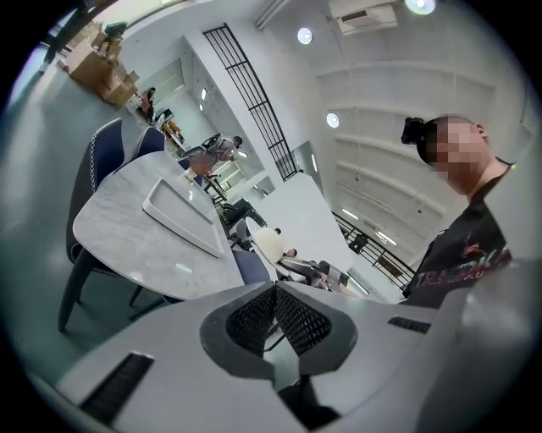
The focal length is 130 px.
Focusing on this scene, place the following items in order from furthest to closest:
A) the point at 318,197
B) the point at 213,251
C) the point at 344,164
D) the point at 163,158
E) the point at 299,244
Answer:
the point at 344,164
the point at 318,197
the point at 299,244
the point at 163,158
the point at 213,251

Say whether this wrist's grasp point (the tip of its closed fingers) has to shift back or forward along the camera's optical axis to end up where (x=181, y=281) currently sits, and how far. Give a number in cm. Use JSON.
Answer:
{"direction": "forward", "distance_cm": 16.1}

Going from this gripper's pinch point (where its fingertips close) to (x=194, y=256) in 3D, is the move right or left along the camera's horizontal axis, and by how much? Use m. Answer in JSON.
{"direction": "left", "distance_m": 0.279}

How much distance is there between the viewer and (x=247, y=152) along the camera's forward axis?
4679 millimetres

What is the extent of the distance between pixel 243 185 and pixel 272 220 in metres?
1.727

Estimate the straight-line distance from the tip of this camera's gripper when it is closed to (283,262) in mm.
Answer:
182

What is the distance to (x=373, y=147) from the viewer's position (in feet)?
11.928

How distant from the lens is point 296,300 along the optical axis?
78mm

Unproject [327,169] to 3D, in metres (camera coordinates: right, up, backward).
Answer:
(2.645, 2.356, -5.660)

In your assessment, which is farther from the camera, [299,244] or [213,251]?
[299,244]

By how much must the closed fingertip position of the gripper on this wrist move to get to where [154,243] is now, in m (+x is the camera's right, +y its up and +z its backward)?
(-0.318, -0.014, -0.155)

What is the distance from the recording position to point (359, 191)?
5.324 m

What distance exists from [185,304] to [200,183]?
1.542 m

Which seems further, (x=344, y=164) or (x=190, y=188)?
(x=344, y=164)

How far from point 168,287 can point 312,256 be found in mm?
2937

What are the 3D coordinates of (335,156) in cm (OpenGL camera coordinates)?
(299.9, 295.7, -534.2)

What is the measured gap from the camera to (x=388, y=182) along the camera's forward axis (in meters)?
3.804

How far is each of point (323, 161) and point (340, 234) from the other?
391.8 cm

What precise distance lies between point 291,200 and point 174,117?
614.4 cm

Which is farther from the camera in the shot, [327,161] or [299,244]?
[327,161]

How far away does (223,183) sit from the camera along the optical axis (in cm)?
594.5

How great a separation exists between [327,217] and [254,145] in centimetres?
334.8

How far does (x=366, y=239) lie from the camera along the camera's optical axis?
384.8 cm

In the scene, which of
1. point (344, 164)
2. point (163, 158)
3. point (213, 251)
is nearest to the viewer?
point (213, 251)

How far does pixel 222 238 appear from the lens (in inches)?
30.12

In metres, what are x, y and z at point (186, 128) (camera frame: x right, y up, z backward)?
(-3.766, 3.966, -4.358)

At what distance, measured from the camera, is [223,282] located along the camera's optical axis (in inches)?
17.23
